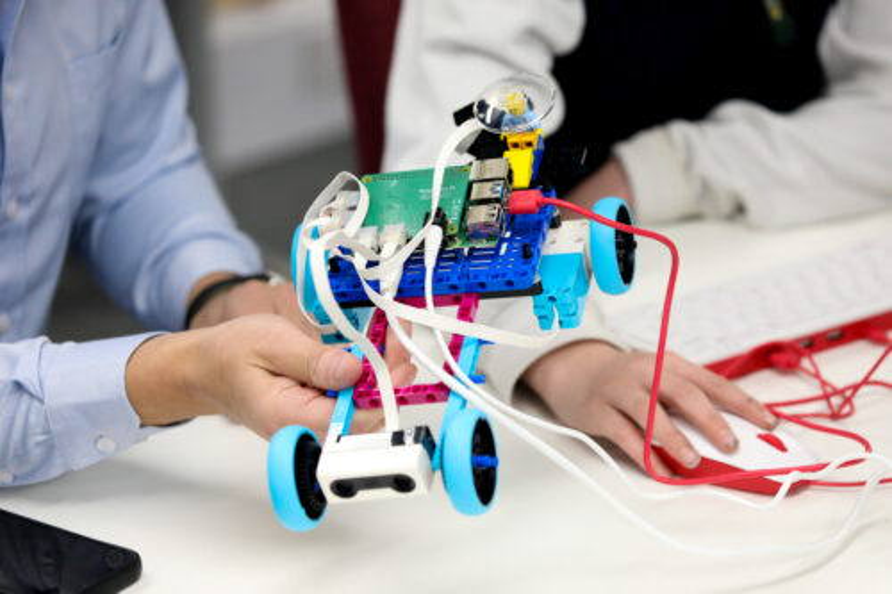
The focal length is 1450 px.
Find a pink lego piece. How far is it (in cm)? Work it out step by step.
Position in the image: (421, 389)
Edge pixels: (364, 407), (470, 293)
Apparent size = √((470 - 364)² + (407 - 293)²) = 156 px
Physical size ≈ 8.5 cm
Depth = focal length × physical size / apparent size = 1450 × 8.5 / 156 = 79.0 cm
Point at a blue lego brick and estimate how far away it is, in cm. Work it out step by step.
Position in the image: (466, 264)
Edge pixels: (336, 295), (543, 245)
Apparent size = √((543 - 336)² + (295 - 245)²) = 213 px
Physical size ≈ 11.7 cm
Depth = focal length × physical size / apparent size = 1450 × 11.7 / 213 = 79.6 cm
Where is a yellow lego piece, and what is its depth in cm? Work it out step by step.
Position in the image: (521, 156)
Edge pixels: (520, 188), (523, 132)
Apparent size = √((523 - 520)² + (188 - 132)²) = 56 px
Physical size ≈ 3.2 cm
Depth = focal length × physical size / apparent size = 1450 × 3.2 / 56 = 82.9 cm
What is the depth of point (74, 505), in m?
0.941
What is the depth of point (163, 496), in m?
0.945
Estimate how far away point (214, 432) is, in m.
1.010
